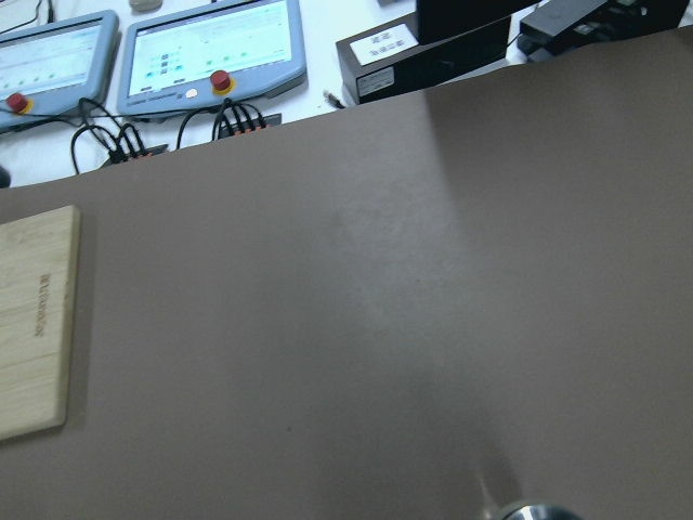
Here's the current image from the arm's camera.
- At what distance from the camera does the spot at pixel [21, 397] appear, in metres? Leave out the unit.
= 0.457
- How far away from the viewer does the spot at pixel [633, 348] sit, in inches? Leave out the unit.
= 16.1
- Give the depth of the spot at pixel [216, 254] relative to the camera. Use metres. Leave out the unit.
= 0.516
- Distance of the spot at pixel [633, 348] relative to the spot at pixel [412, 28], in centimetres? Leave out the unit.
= 49.1
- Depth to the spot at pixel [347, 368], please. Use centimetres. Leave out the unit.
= 43.9
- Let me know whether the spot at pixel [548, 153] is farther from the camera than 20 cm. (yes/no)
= Yes.
